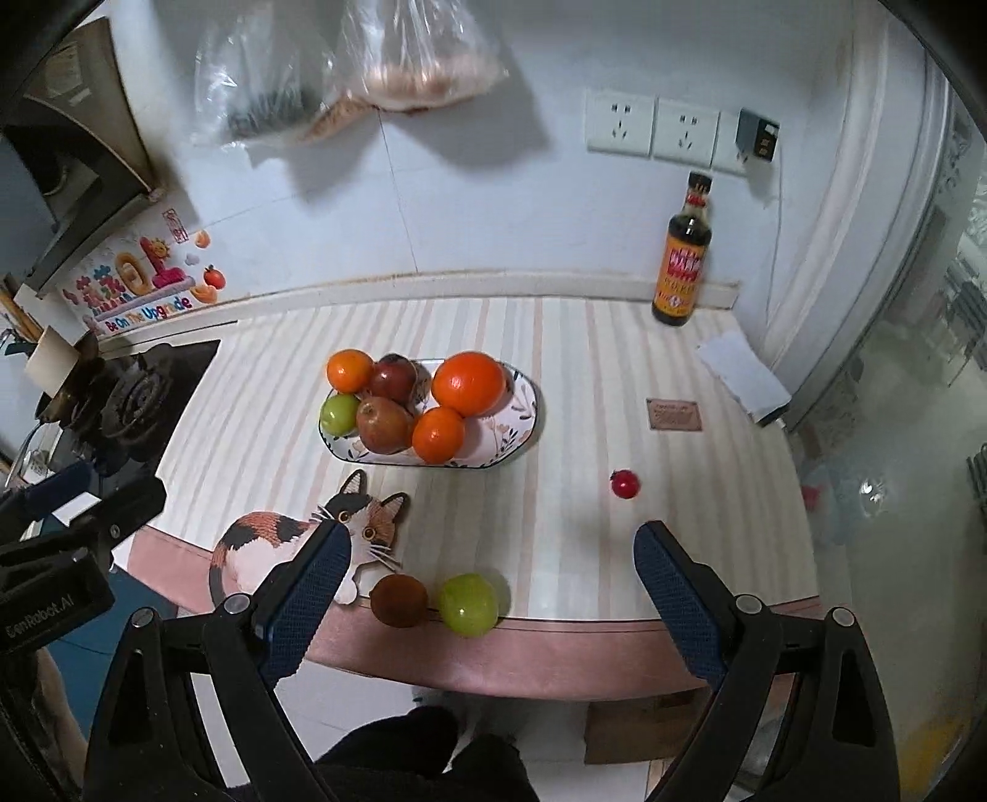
### In pixel coordinates with the origin at the top-left and y increasing downward, which has the smaller y value: the dark red apple at pixel column 385, row 424 or the green fruit at pixel column 467, row 599?
the dark red apple

### Splitting the picture with one vertical line so the dark bottle at pixel column 690, row 232 and the dark red apple at pixel column 385, row 424 land on different sides, which side gets the dark bottle at pixel column 690, row 232: right or left?
right

### In image pixels, stepping by dx = x of the green fruit at pixel column 467, row 599 minus x of the dark bottle at pixel column 690, row 232 moves you which way, right or left?
left

